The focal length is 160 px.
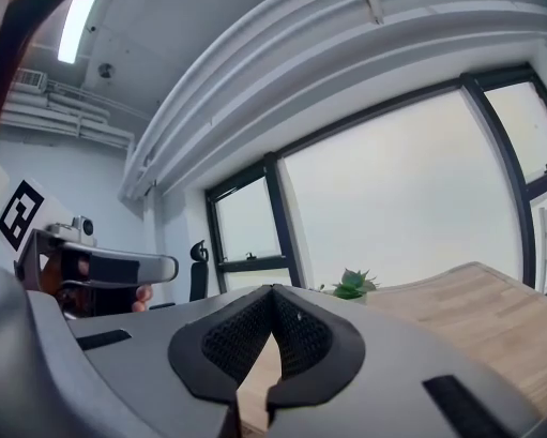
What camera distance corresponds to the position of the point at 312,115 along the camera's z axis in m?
0.922

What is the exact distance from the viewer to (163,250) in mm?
1842

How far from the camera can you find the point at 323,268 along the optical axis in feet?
3.887

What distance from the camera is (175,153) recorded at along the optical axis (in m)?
1.248

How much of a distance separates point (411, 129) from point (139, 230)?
3094mm

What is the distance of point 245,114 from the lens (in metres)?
1.083

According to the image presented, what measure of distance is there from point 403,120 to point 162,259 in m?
1.407

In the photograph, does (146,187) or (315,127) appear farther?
(146,187)

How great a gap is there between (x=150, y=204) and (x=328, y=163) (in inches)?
82.91

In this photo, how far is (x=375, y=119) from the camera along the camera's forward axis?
3.043 ft

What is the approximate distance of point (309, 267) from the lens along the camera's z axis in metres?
1.242

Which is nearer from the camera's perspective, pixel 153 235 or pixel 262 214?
pixel 262 214

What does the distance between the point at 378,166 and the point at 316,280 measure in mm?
947

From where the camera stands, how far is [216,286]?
5.350ft

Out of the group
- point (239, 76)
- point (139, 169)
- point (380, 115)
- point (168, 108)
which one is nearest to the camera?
point (239, 76)

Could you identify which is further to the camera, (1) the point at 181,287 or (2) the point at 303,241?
(1) the point at 181,287

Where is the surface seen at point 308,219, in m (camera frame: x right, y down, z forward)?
(0.276, 0.001, 1.246)

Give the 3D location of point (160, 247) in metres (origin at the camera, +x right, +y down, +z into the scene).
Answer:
(-1.443, 0.390, 1.796)

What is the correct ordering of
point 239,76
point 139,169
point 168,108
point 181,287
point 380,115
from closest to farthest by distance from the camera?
point 239,76 < point 168,108 < point 380,115 < point 139,169 < point 181,287

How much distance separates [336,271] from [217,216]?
1314mm

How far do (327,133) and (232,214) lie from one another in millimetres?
1155

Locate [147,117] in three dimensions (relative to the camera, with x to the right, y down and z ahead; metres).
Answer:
(-1.995, -1.576, 1.845)

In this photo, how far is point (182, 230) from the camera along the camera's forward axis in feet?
5.267
